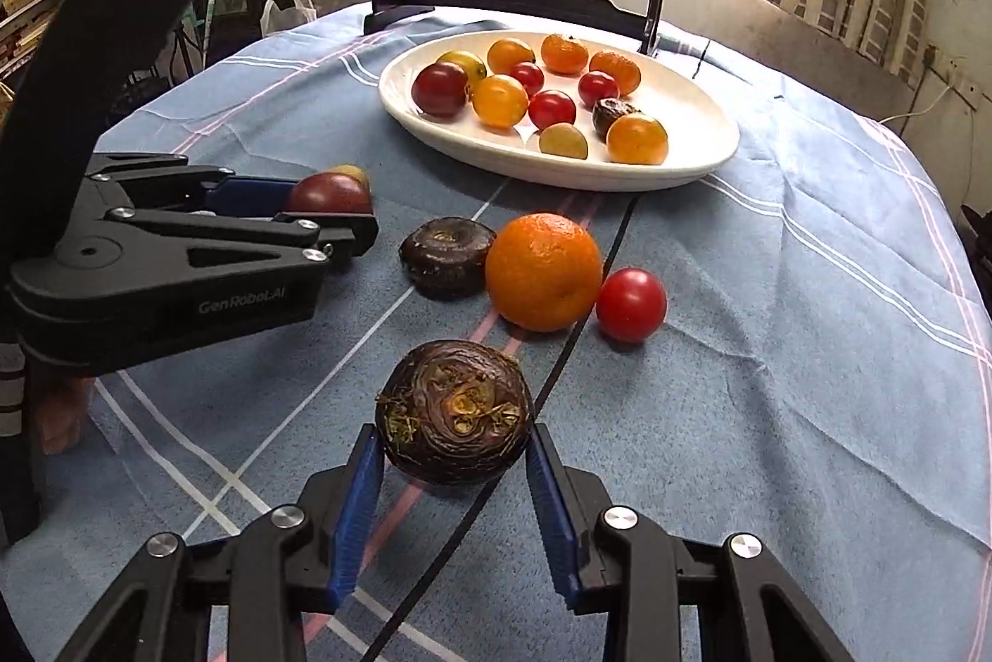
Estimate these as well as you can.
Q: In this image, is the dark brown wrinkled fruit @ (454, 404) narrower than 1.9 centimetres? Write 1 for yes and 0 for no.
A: 0
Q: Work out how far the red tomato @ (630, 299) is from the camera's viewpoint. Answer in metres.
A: ~0.154 metres
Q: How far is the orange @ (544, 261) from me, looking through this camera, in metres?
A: ~0.149 metres
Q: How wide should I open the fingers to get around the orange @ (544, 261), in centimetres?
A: ~4.4 centimetres
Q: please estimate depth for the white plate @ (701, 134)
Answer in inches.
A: ~10.0 inches
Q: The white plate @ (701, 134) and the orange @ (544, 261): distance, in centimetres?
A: ~21.4 centimetres
